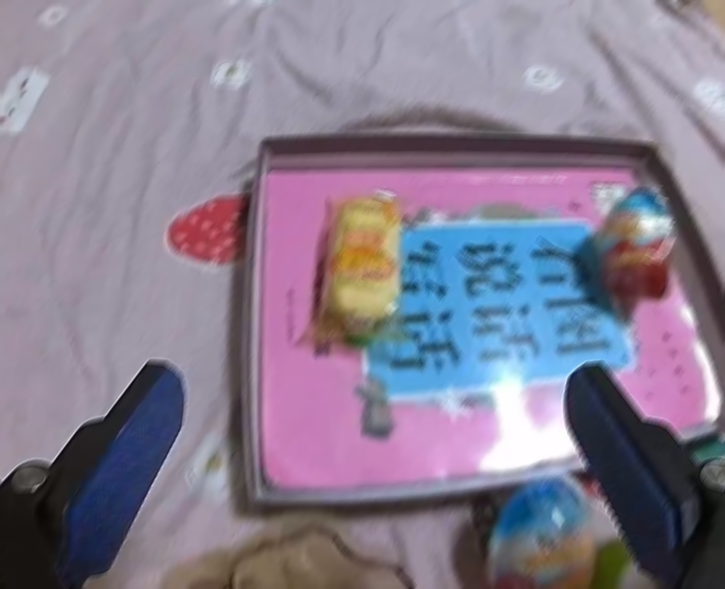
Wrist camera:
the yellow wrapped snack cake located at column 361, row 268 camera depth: 285 mm
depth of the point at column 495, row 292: 313 mm
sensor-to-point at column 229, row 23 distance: 423 mm
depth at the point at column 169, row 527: 229 mm
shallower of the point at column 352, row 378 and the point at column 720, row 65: the point at column 352, row 378
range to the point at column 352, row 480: 256 mm
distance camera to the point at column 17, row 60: 387 mm
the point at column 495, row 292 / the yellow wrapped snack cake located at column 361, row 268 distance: 88 mm
